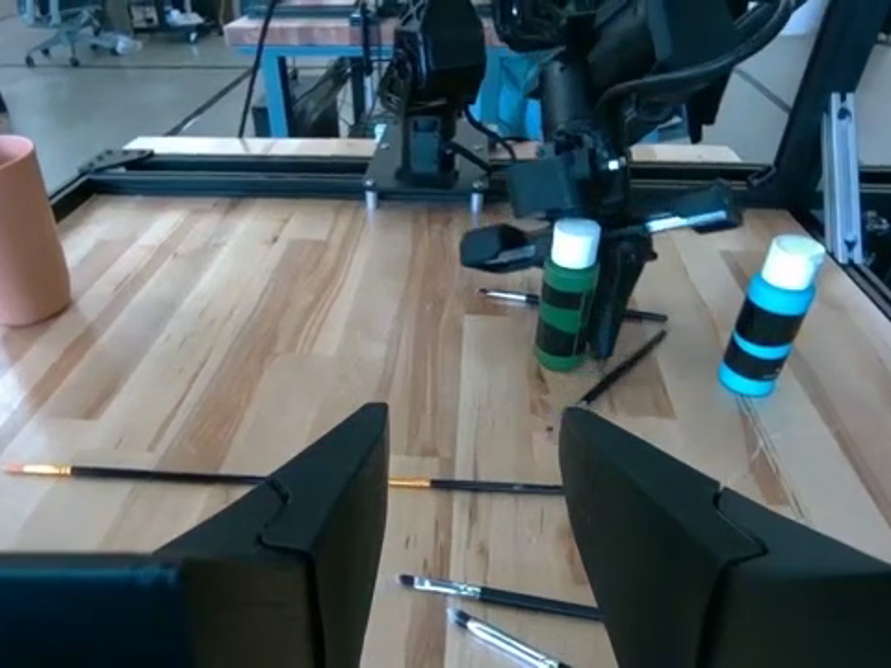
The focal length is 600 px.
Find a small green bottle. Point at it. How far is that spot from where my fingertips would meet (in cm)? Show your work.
Where the fingertips would meet: pixel (479, 443), depth ≈ 11.0 cm
Small green bottle: pixel (570, 268), depth ≈ 36.4 cm
Ahead = object depth - fingertip depth = 36.4 - 11.0 = 25.4 cm
Right of the fingertips ≈ 7.9 cm
Down from the fingertips ≈ -6.2 cm
Total distance = √(ahead² + right² + down²) = √(25.4² + 7.9² + (-6.2)²) = 27.3 cm
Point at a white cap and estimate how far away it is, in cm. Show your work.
Position in the image: (578, 231)
Opposite edges: (576, 219), (576, 268)
Size in the image = 268 - 219 = 49 px
True size ≈ 2.9 cm
Depth = focal length × true size / size in the image = 600 × 2.9 / 49 = 35.5 cm
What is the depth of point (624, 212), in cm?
37.9
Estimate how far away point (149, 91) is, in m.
3.933
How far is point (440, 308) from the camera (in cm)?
46.4
